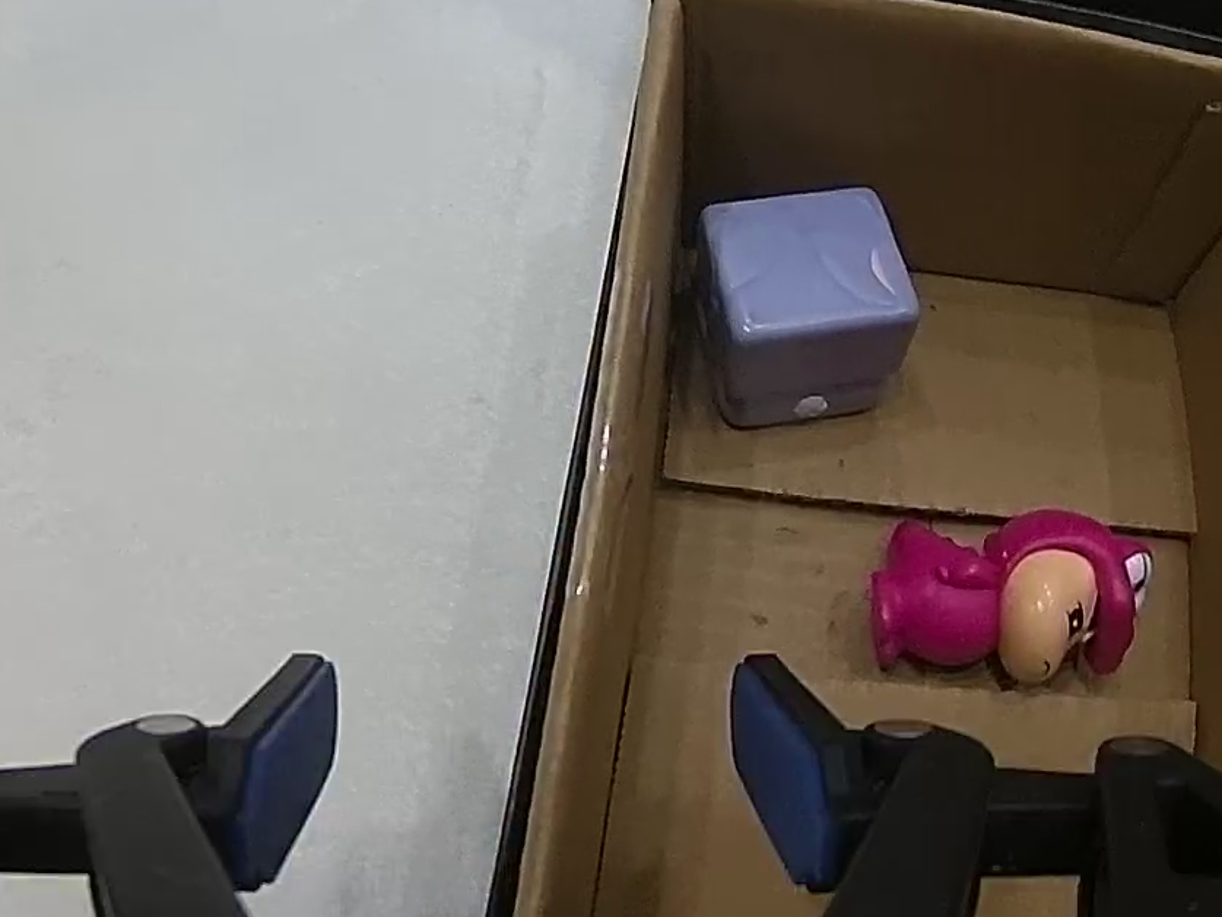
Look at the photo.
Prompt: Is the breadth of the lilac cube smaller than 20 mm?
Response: No.

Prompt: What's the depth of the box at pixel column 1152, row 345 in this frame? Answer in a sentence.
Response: Its depth is about 258 mm.

